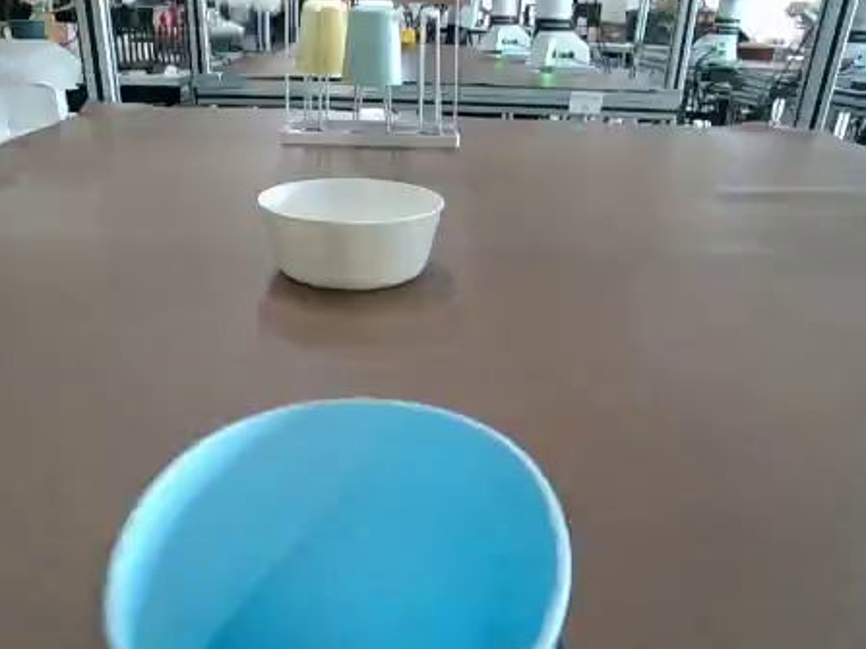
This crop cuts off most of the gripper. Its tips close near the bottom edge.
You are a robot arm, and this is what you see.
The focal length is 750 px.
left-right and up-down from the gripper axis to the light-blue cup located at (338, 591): Left 5 mm / up 10 mm
